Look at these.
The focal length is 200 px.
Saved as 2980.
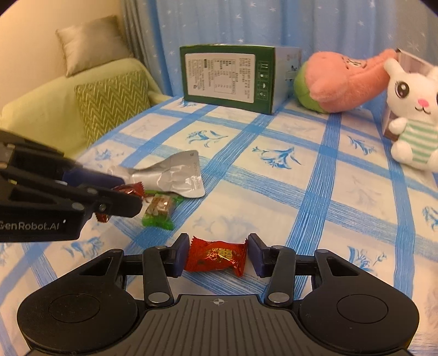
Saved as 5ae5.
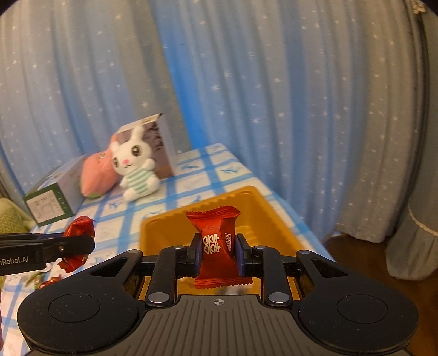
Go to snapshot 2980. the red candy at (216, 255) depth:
14.4cm
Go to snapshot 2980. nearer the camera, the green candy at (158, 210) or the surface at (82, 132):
The green candy at (158, 210)
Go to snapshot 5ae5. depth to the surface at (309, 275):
6.6cm
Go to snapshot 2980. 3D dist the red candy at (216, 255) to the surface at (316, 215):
10.5cm
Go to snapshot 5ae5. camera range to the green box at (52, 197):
49.6cm
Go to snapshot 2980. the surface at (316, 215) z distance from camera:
18.1cm
